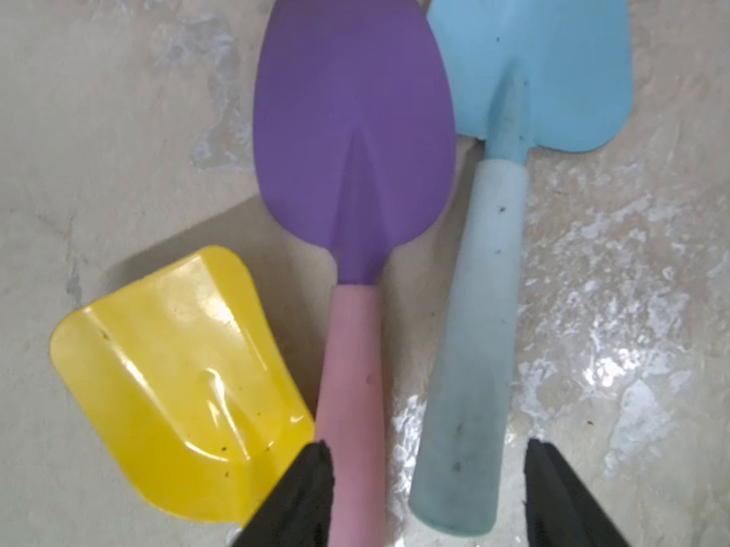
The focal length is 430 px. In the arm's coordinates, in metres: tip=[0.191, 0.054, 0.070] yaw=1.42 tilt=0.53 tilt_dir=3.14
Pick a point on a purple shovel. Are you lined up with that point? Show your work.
Purple shovel: at (355, 115)
Going straight down, the gripper lands at: (435, 429)
Error right in the picture ≈ -0.030 m
Error up in the picture ≈ 0.091 m
Picture right, in the arm's axes = (cos(yaw), sin(yaw)) = (cos(1.42), sin(1.42)) = (0.150, 0.989)
Picture up, in the arm's axes = (-sin(yaw), cos(yaw)) = (-0.989, 0.150)
Move = error right * picture right + error up * picture up = -0.030 * (0.150, 0.989) + 0.091 * (-0.989, 0.150) = (-0.094, -0.016) m
Goal = tip + move = (0.191, 0.054) + (-0.094, -0.016) = (0.097, 0.038) m
Length of the move = sqrt((-0.094)^2 + (-0.016)^2) = 0.095 m
Lined up (within 0.02 m)? 0.095 >= 0.02, so no
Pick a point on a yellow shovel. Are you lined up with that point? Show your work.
Yellow shovel: at (165, 357)
Going straight down, the gripper lands at: (435, 429)
Error right in the picture ≈ -0.097 m
Error up in the picture ≈ 0.011 m
Picture right, in the arm's axes = (cos(yaw), sin(yaw)) = (cos(1.42), sin(1.42)) = (0.150, 0.989)
Picture up, in the arm's axes = (-sin(yaw), cos(yaw)) = (-0.989, 0.150)
Move = error right * picture right + error up * picture up = -0.097 * (0.150, 0.989) + 0.011 * (-0.989, 0.150) = (-0.025, -0.094) m
Goal = tip + move = (0.191, 0.054) + (-0.025, -0.094) = (0.166, -0.040) m
Length of the move = sqrt((-0.025)^2 + (-0.094)^2) = 0.097 m
Lined up (within 0.02 m)? 0.097 >= 0.02, so no
